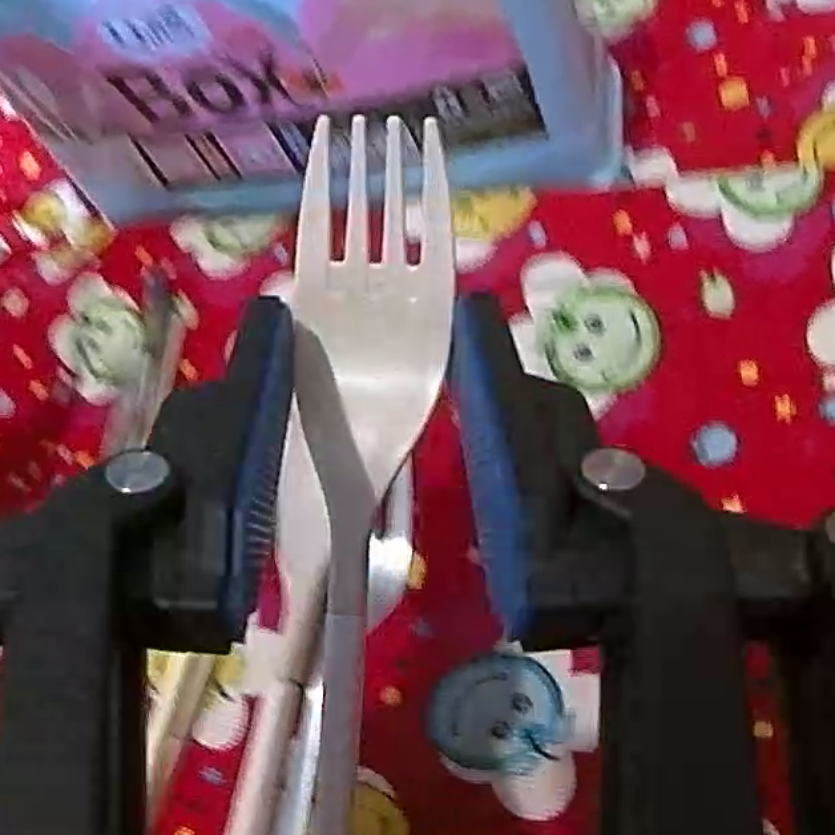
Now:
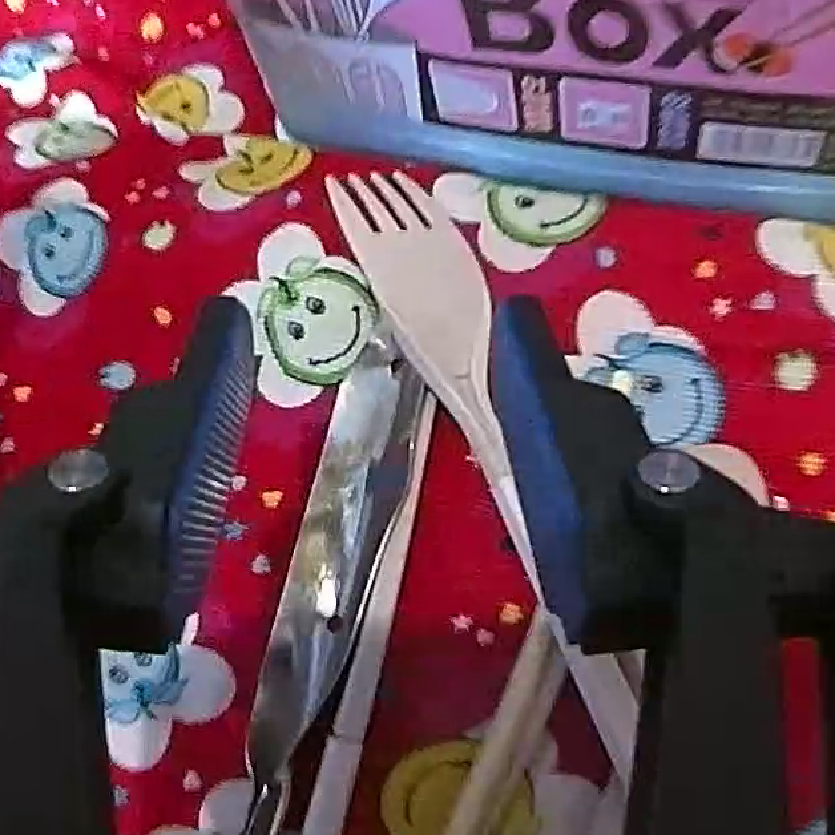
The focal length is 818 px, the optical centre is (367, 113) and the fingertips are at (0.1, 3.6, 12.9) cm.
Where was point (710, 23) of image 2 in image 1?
[266, 72]
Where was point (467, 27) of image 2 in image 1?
[142, 115]
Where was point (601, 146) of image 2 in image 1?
[267, 173]
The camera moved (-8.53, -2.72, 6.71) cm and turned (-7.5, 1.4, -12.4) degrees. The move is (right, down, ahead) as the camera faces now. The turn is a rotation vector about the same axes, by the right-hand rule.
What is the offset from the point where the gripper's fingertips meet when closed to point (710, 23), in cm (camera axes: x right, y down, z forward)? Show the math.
In image 1: (266, 72)
Lens distortion: large, but it has little effect on this depth
Corrected for the turn = (266, 72) rotated by (7.5, -1.4, 12.4) degrees = (267, -60)
Parallax in x = 267 - 710 = -443 px
Pixels from centre = 267 - 367 = -100 px
Depth = (focal length * move right - pixels from centre * move ahead) / parallax = (818 * (-8.53) - (-100) * 6.71) / (-443) = (-6977.54 - (-671)) / (-443) = -6306.54 / (-443) = 14.2 cm
Right of the camera: about 6.4 cm
Down from the camera: about -1.7 cm
Offset = (right, down, depth) - fingertips = (6.4, -1.7, 14.2) - (0.1, 3.6, 12.9) = (6.3, -5.3, 1.3) cm
Between the fingers? no
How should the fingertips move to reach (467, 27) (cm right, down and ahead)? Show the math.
In image 1: (142, 115)
Lens distortion: small
Corrected for the turn = (142, 115) rotated by (7.5, -1.4, 12.4) degrees = (134, -44)
Parallax in x = 134 - 467 = -333 px
Pixels from centre = 134 - 367 = -233 px
Depth = (focal length * move right - pixels from centre * move ahead) / parallax = (818 * (-8.53) - (-233) * 6.71) / (-333) = (-6977.54 - (-1563.43)) / (-333) = -5414.11 / (-333) = 16.3 cm
Right of the camera = (x - centre x) * depth / focal length = (467 - 367) * 16.3 / 818 = 2.0 cm
Down from the camera = (y - centre y) * depth / focal length = (27 - 113) * 16.3 / 818 = -1.7 cm
Offset = (right, down, depth) - fingertips = (2.0, -1.7, 16.3) - (0.1, 3.6, 12.9) = (1.9, -5.3, 3.4) cm
Between the fingers? no
